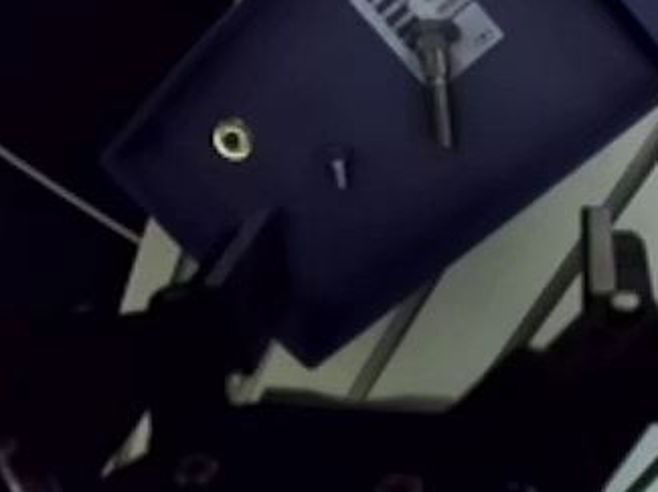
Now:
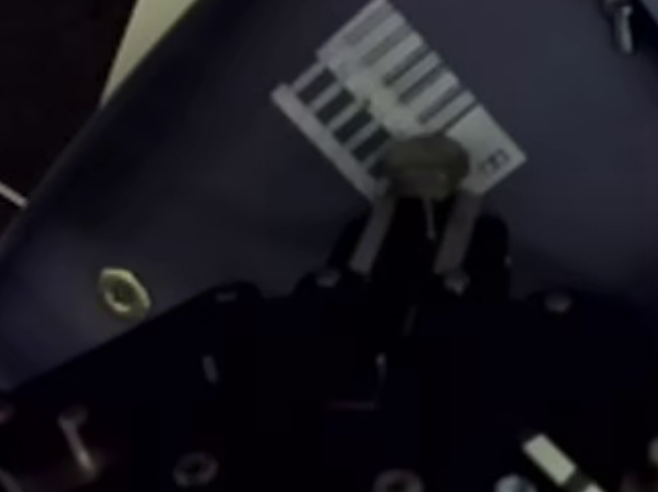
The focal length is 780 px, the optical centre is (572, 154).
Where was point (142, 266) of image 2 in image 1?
[248, 118]
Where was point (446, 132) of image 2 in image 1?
[454, 18]
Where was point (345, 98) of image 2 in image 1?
out of view
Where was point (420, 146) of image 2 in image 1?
[433, 23]
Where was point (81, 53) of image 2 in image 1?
[142, 61]
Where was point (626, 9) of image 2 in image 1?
out of view
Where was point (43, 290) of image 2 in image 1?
[174, 140]
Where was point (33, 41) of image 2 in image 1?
[96, 49]
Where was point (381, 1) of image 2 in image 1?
out of view
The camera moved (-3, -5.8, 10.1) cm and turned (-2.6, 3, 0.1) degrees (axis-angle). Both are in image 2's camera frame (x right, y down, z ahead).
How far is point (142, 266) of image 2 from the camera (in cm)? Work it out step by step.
Match in image 1: (248, 118)
Lens distortion: too large to triangulate
Depth by eye ≈ 18.3 cm
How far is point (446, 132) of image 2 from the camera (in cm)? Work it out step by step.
Match in image 1: (454, 18)
Lens distortion: small
Corrected for the turn = (454, 18) rotated by (2.6, -3, -0.1) degrees = (410, -20)
Parallax in y = -20 − 132 = -152 px
Pixels from centre = -20 − 154 = -174 px
Depth = (focal length × move down − pixels from centre × move ahead) / parallax = (780 × (-5.8) − (-174) × 10.1) / (-152) = (-4524 − (-1757.4)) / (-152) = -2766.6 / (-152) = 18.2 cm
